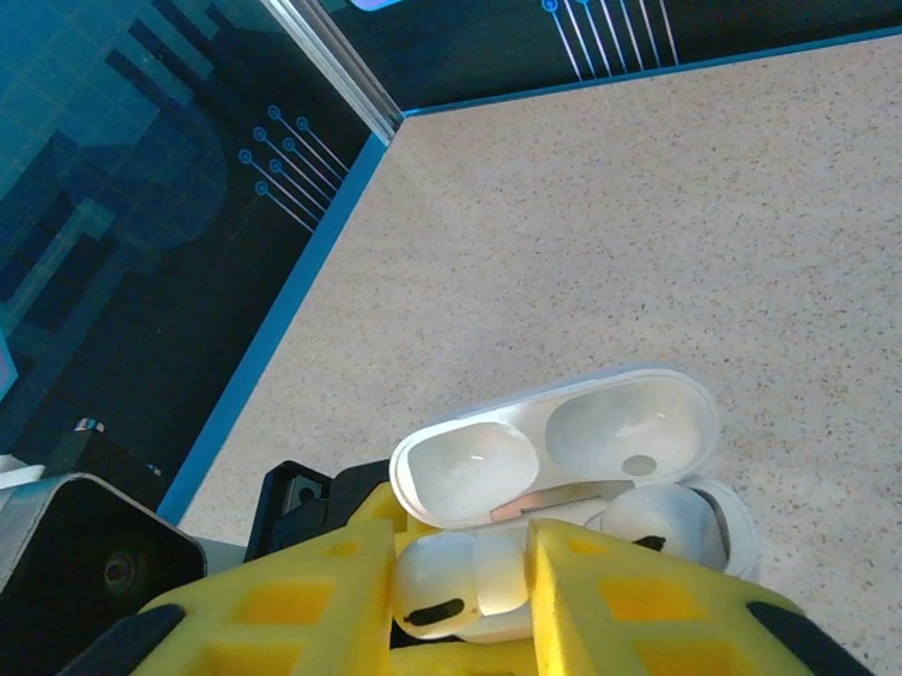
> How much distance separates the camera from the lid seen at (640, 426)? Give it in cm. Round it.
10
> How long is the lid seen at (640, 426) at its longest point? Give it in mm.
59
